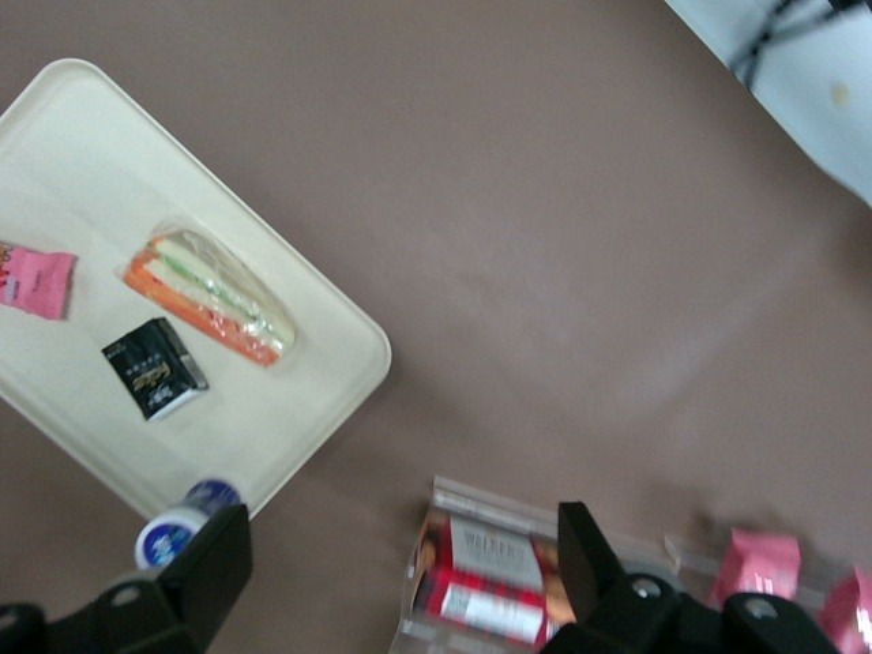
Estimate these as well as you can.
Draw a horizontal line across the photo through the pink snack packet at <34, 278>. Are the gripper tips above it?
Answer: no
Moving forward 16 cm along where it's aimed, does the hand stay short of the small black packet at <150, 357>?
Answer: yes
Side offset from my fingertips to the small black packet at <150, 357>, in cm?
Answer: left 23.5 cm
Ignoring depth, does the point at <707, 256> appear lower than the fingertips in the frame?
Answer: no
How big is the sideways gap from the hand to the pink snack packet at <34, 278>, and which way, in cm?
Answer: left 32.3 cm
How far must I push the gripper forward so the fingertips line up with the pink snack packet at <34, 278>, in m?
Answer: around 0.275 m
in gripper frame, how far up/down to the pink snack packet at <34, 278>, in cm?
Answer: up 5.8 cm
